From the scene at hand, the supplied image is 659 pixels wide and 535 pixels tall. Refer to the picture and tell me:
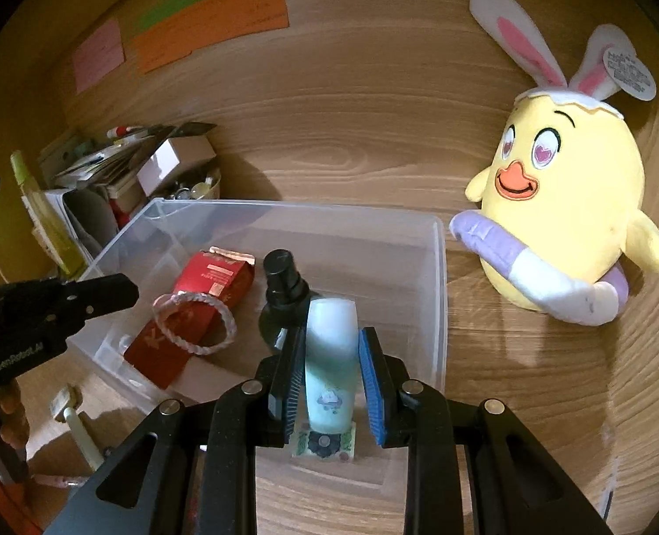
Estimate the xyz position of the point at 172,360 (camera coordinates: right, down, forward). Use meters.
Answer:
(-0.113, 0.067, 0.163)

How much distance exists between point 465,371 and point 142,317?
0.274 metres

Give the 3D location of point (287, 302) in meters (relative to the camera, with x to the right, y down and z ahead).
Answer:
(-0.020, 0.016, 0.125)

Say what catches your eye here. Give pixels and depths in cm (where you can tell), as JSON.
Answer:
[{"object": "yellow chick plush", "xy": [565, 215]}, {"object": "mint-green bottle", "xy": [331, 356], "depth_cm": 10.9}, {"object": "bracelet", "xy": [197, 324]}, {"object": "small patterned tile", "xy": [324, 443], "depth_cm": 12.8}, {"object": "clear plastic bin", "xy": [438, 285]}, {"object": "dark green spray bottle", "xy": [285, 303], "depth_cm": 12.5}]

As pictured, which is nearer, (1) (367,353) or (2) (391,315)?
(1) (367,353)

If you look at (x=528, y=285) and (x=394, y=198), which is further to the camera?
(x=394, y=198)

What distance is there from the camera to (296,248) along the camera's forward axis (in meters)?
0.219

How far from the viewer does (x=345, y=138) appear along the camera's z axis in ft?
0.859

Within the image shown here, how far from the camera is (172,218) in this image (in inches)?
9.02

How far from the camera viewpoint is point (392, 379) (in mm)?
82

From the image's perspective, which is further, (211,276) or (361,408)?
(211,276)

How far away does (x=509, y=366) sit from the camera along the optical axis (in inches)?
6.23

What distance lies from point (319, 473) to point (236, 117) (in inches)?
13.33

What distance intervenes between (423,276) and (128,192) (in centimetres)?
33.4

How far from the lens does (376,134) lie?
0.825 ft

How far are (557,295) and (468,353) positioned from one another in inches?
3.21

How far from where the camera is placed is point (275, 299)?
12.4 centimetres

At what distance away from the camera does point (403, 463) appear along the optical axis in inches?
4.96
